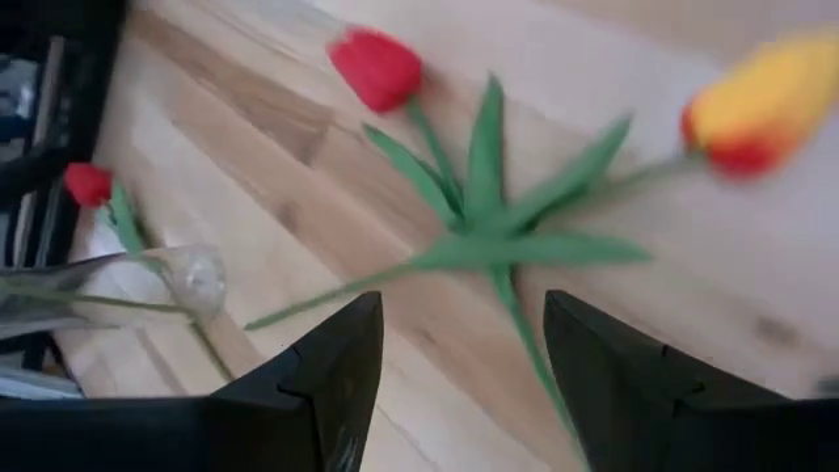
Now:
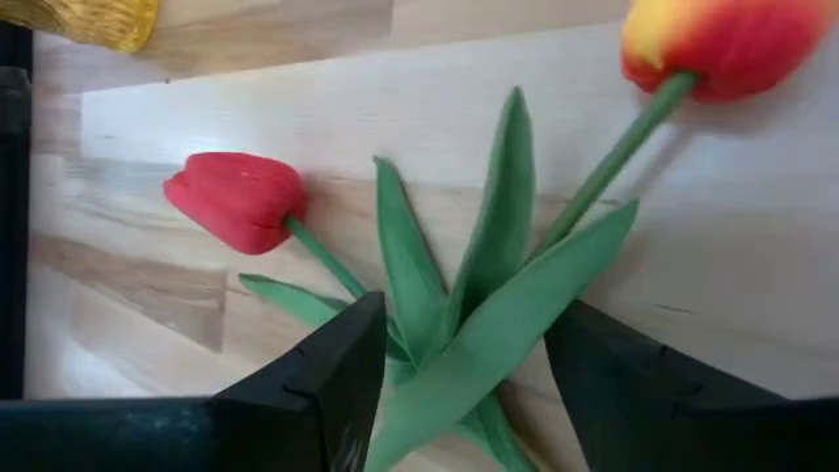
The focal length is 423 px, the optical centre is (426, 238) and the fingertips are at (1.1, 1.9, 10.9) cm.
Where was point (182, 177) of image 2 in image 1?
[345, 48]
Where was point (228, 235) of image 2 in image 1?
[366, 96]
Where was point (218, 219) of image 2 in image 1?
[362, 83]
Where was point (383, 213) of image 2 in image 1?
[481, 119]
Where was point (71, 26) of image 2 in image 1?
out of view
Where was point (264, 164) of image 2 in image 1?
[406, 54]
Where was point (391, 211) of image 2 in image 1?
[487, 120]
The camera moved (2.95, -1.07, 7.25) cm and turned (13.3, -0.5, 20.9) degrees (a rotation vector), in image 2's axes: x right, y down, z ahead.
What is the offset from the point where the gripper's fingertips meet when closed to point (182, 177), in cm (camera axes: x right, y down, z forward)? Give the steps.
In image 1: (345, 48)
Lens distortion: small
With the camera's turn undone = (345, 48) rotated by (-13.3, 0.5, -20.9) degrees = (312, 192)
Shift in x = 312 - 182 = 130 px
Pixels from centre = 312 - 426 = -114 px
Depth = (focal length * move right - pixels from centre * move ahead) / shift = (423 * 2.95 - (-114) * 7.25) / 130 = (1247.85 - (-826.5)) / 130 = 2074.35 / 130 = 16.0 cm
Right of the camera = (x - centre x) * depth / focal length = (182 - 426) * 16.0 / 423 = -9.2 cm
Down from the camera = (y - centre y) * depth / focal length = (177 - 238) * 16.0 / 423 = -2.3 cm
From the fingertips = (right, down, depth) - fingertips = (-9.2, -2.3, 16.0) - (1.1, 1.9, 10.9) = (-10.3, -4.2, 5.1) cm
Is that point where the fingertips would close? no
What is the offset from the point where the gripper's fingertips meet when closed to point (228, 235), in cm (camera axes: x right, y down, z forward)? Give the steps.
In image 1: (366, 96)
Lens distortion: small
With the camera's turn undone = (366, 96) rotated by (-13.3, 0.5, -20.9) degrees = (345, 225)
Shift in x = 345 - 228 = 117 px
Pixels from centre = 345 - 426 = -81 px
Depth = (focal length * move right - pixels from centre * move ahead) / shift = (423 * 2.95 - (-81) * 7.25) / 117 = (1247.85 - (-587.25)) / 117 = 1835.1 / 117 = 15.7 cm
Right of the camera = (x - centre x) * depth / focal length = (228 - 426) * 15.7 / 423 = -7.3 cm
Down from the camera = (y - centre y) * depth / focal length = (235 - 238) * 15.7 / 423 = -0.1 cm
From the fingertips = (right, down, depth) - fingertips = (-7.3, -0.1, 15.7) - (1.1, 1.9, 10.9) = (-8.4, -2.0, 4.8) cm
Is that point where the fingertips would close? no
